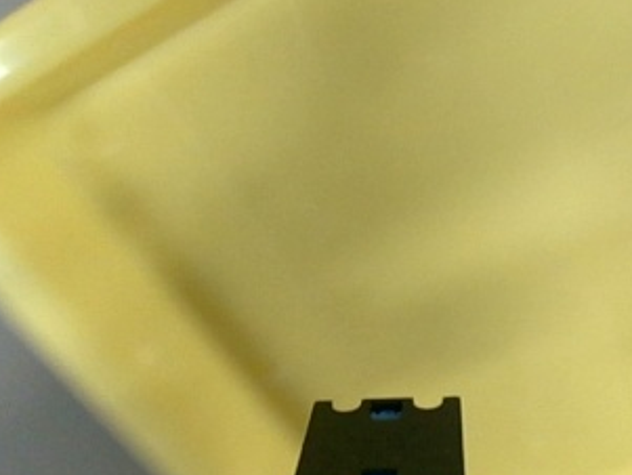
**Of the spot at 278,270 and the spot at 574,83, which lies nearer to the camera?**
The spot at 574,83

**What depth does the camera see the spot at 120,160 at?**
24.2 cm

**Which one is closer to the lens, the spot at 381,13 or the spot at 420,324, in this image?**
The spot at 381,13

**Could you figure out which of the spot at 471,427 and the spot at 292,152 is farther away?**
The spot at 471,427

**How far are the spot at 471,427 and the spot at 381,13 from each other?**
14.3 cm

